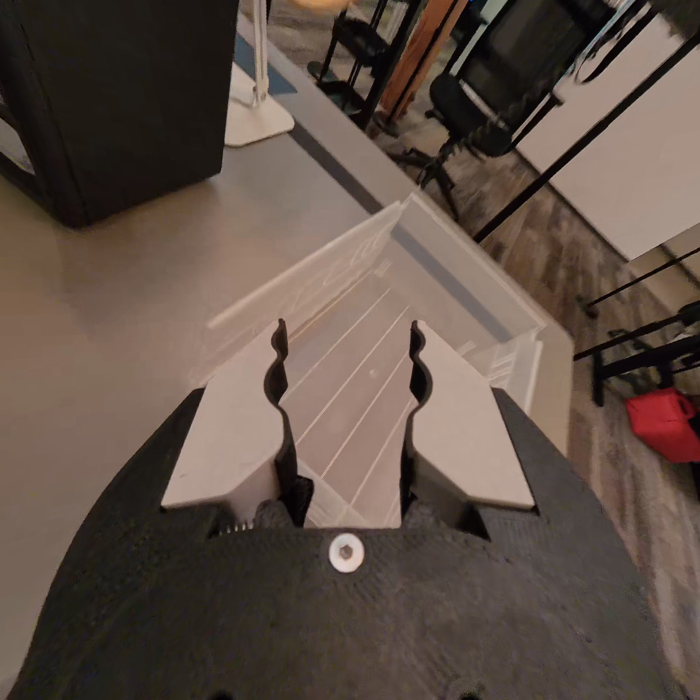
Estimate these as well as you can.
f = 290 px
1. Pick the nearer of the spot at <28, 183> and the spot at <148, 449>.
The spot at <148, 449>
2. How much farther than the spot at <229, 452> is the spot at <644, 565> from the camera?
1.365 metres
3. distance camera the spot at <10, 190>
0.235 metres
4. Work out how far the spot at <653, 262> is from the camera's viewpoint.
3.762 metres
5. Determine the distance from the spot at <597, 102> to the spot at <28, 183>.
4.557 metres
